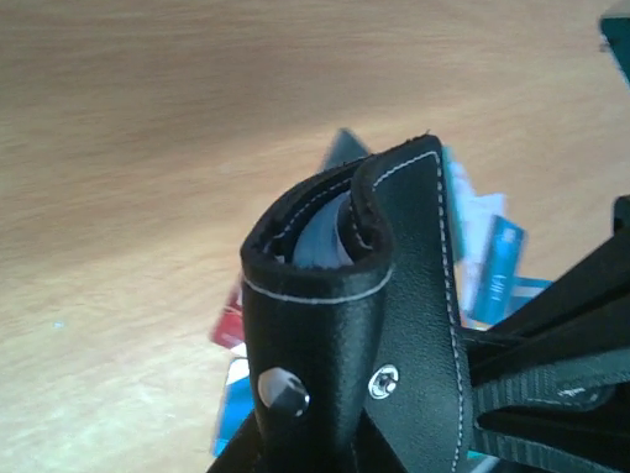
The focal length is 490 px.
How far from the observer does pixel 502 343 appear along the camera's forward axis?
12.8 centimetres

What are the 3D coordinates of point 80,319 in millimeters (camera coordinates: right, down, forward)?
(-99, 35, 201)

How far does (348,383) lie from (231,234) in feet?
0.612

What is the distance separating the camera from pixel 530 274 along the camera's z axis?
1.406 feet

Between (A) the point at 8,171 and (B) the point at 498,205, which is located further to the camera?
(B) the point at 498,205

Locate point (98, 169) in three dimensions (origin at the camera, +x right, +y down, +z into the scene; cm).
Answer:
(-9.1, -2.8, 20.0)

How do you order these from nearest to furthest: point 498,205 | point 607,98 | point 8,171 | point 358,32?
1. point 8,171
2. point 358,32
3. point 498,205
4. point 607,98

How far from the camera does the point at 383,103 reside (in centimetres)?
29.8

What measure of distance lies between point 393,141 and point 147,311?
0.590 feet

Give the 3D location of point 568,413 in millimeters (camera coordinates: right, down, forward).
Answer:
(74, 51, 139)

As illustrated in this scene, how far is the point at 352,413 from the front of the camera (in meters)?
0.067

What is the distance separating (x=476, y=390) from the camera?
0.396ft

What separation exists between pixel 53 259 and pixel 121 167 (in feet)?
0.156

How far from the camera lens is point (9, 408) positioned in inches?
7.34

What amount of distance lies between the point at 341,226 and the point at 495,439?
3.48 inches

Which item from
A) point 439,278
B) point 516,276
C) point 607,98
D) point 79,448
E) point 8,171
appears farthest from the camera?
point 607,98

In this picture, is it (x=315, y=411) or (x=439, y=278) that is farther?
(x=439, y=278)

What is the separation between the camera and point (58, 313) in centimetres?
19.5

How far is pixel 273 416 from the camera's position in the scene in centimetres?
6.5

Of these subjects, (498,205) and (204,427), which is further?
(498,205)

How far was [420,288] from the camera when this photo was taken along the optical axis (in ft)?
0.334

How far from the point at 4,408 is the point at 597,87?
53.1 cm

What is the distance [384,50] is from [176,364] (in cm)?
21.5
